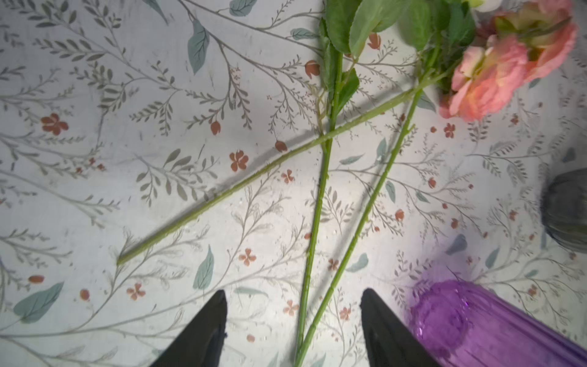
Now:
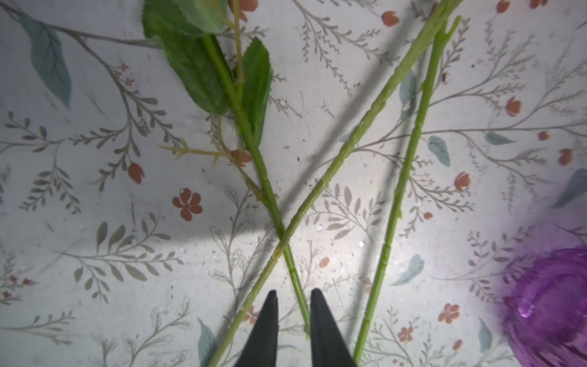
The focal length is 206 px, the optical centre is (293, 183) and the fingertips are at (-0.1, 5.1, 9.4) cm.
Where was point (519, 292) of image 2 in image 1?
[420, 306]
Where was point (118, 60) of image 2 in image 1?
[236, 64]
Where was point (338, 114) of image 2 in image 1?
[342, 146]
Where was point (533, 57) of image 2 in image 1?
[444, 161]
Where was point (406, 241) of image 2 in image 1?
[360, 241]
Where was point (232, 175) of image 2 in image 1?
[272, 154]
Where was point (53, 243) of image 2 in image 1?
[136, 148]
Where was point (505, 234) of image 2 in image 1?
[418, 260]
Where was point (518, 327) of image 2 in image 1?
[417, 332]
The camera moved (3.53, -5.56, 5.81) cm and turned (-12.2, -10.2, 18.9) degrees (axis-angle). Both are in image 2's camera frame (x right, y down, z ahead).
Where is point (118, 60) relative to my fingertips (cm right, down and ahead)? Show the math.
Match in image 1: (236, 64)
Lens distortion: small
Corrected for the turn = (236, 64) rotated by (12.2, 10.2, -18.9) degrees = (222, 29)
Parallax in x = 222 - 118 = 104 px
Pixels from centre = 222 - 293 = -71 px
Depth = (focal length * move right - pixels from centre * move ahead) / parallax = (206 * 3.53 - (-71) * 5.81) / 104 = (727.18 - (-412.51)) / 104 = 1139.69 / 104 = 11.0 cm
Right of the camera ≈ -9.4 cm
Down from the camera ≈ -6.2 cm
Offset = (right, down, depth) - fingertips = (-9.4, -6.2, 11.0) - (-0.1, 5.1, 9.4) = (-9.3, -11.3, 1.6) cm
Between the fingers? no
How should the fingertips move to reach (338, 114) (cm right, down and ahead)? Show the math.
Match in image 1: (342, 146)
Lens distortion: small
Corrected for the turn = (342, 146) rotated by (12.2, 10.2, -18.9) degrees = (363, 72)
Parallax in y = 72 - 114 = -42 px
Pixels from centre = 72 - 183 = -111 px
Depth = (focal length * move down - pixels from centre * move ahead) / parallax = (206 * (-5.56) - (-111) * 5.81) / (-42) = (-1145.36 - (-644.91)) / (-42) = -500.45 / (-42) = 11.9 cm
Right of the camera ≈ 2.6 cm
Down from the camera ≈ -3.8 cm
Offset = (right, down, depth) - fingertips = (2.6, -3.8, 11.9) - (-0.1, 5.1, 9.4) = (2.7, -8.9, 2.5) cm
Between the fingers? no
